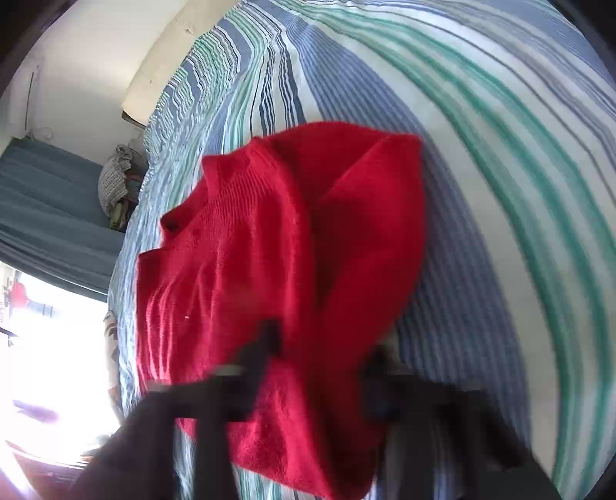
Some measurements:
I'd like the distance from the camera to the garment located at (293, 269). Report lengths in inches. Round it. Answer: 4 inches, roughly.
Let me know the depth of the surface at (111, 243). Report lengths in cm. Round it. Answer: 139 centimetres.
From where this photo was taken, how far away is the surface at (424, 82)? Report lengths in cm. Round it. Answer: Roughly 9 centimetres from the viewpoint.
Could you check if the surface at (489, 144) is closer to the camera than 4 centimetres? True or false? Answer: False
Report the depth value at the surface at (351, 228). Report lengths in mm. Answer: The depth is 91 millimetres.
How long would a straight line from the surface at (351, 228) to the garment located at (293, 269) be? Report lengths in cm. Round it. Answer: roughly 3 centimetres
